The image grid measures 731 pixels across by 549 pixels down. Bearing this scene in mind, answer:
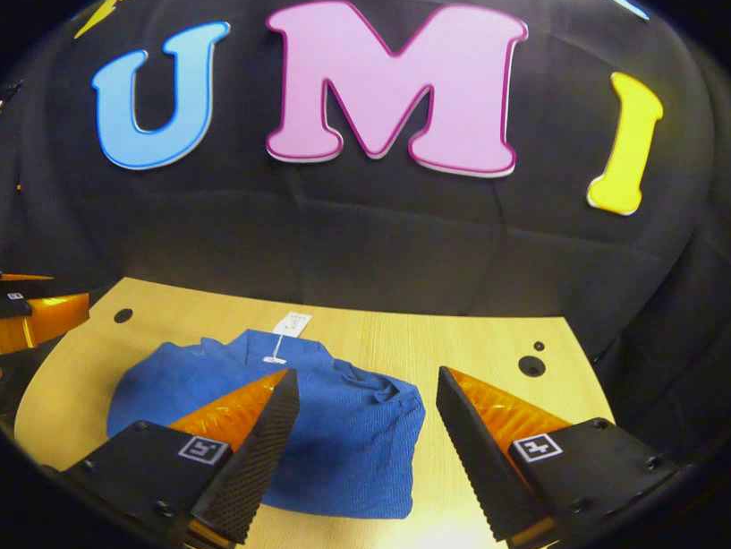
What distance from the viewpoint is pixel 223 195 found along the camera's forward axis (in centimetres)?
42.1

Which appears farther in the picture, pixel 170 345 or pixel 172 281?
pixel 172 281

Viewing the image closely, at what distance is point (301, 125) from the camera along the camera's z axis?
0.340m

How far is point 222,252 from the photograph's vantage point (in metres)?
0.502

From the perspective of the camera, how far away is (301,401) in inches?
14.01

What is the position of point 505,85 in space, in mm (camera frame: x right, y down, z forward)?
(188, -283, 268)

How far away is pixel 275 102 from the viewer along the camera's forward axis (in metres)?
0.317

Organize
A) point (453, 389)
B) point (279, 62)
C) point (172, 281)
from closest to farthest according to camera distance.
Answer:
point (453, 389) → point (279, 62) → point (172, 281)

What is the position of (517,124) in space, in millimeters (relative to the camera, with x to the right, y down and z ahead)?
(211, -232, 304)

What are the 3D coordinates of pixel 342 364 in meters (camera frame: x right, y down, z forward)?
(-0.036, 0.157, 0.424)

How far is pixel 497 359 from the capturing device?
44.7 cm

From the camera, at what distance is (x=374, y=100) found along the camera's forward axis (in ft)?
1.016

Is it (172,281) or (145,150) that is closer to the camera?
(145,150)

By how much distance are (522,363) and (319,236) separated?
0.432m

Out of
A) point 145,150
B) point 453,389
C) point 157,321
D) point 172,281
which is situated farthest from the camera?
point 172,281

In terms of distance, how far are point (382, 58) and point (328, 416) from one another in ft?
1.735

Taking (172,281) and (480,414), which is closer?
(480,414)

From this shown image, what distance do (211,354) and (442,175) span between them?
19.10 inches

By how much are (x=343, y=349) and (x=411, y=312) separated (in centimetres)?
16.8

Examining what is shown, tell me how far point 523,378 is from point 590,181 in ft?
1.271

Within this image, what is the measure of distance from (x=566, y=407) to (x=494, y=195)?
0.404 m

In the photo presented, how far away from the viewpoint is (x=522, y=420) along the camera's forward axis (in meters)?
0.087

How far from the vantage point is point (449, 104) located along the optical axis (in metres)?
0.301
